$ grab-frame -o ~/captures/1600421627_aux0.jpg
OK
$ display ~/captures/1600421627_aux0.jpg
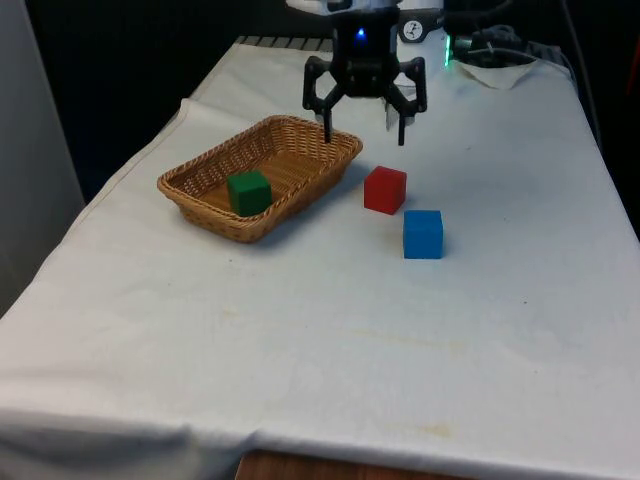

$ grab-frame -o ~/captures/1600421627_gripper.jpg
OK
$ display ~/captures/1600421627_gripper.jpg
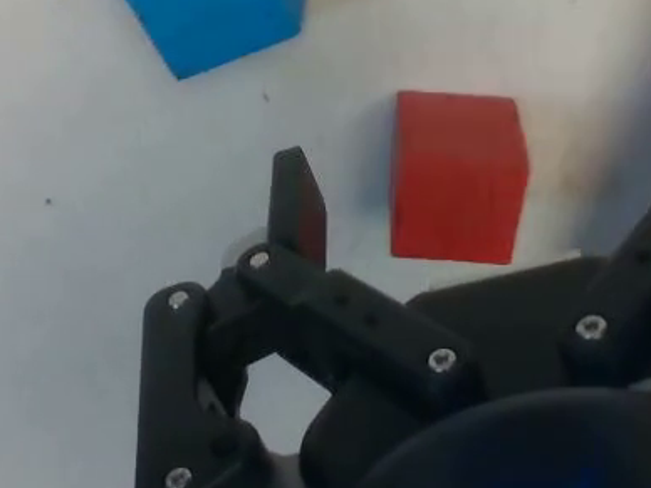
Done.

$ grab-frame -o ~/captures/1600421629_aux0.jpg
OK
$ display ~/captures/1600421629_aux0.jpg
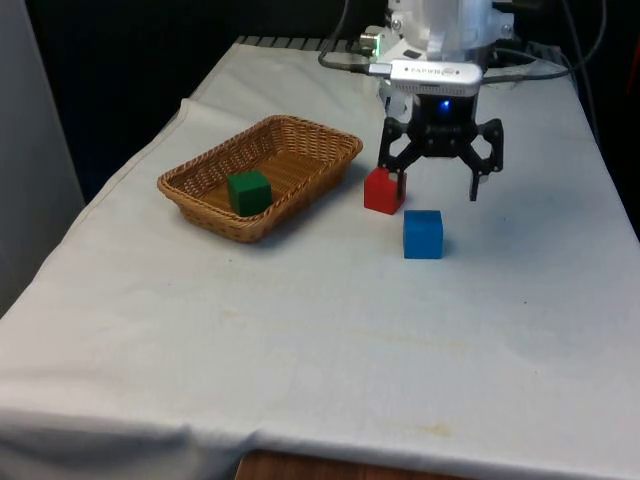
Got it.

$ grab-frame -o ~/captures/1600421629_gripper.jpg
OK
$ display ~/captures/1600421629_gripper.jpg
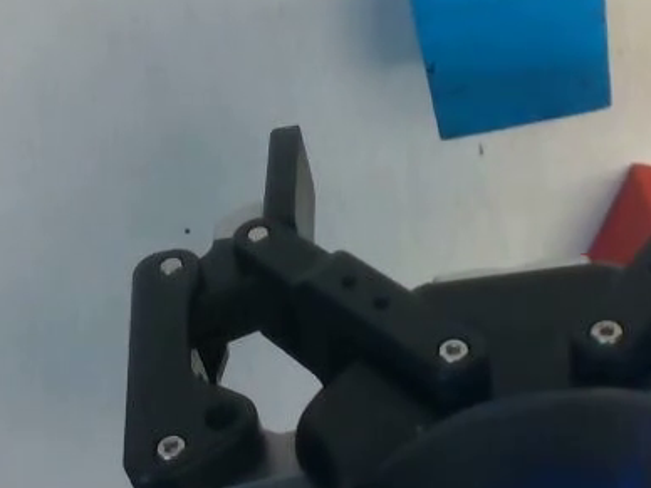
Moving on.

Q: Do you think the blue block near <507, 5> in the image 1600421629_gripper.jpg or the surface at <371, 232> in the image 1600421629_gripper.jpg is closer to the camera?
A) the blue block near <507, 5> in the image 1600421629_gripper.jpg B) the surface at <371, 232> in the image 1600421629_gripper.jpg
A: A
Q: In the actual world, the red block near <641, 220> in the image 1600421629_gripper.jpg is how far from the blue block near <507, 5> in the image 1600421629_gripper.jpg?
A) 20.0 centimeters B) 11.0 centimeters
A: B
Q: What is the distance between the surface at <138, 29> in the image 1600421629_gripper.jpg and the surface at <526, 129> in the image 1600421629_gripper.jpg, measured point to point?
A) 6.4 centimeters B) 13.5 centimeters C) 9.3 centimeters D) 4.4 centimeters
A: B
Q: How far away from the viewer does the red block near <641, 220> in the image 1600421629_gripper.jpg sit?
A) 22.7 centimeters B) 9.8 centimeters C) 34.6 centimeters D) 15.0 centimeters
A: C
